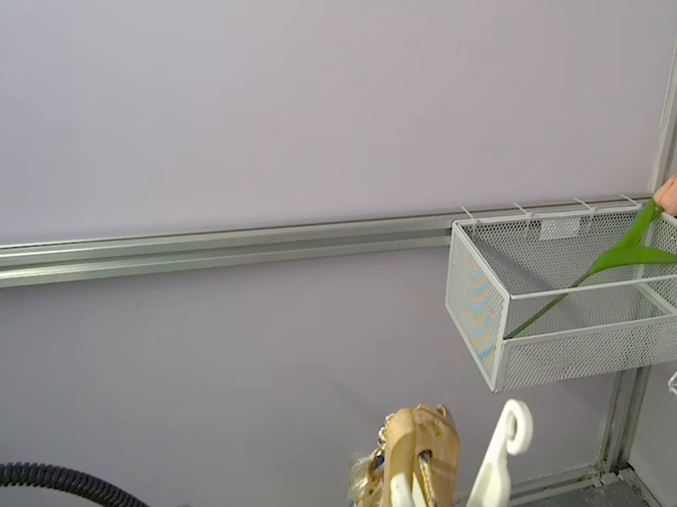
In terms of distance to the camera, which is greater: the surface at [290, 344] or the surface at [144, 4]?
The surface at [290, 344] sits farther back.

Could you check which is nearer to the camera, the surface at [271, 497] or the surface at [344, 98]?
The surface at [344, 98] is closest.

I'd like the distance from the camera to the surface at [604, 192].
About 605 mm.

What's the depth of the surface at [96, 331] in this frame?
The depth is 570 mm.

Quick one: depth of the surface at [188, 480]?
Looks like 653 mm.

